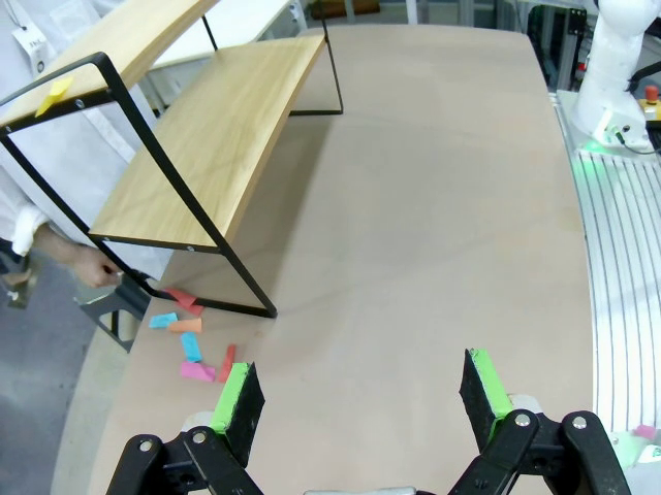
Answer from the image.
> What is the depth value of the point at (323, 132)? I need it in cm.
63.6 centimetres
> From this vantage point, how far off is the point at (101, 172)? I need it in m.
0.561 metres
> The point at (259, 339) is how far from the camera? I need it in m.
0.448 metres
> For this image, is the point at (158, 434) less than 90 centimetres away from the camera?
yep
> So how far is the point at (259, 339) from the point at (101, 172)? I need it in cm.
42.0 centimetres
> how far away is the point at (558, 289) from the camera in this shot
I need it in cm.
41.1 centimetres
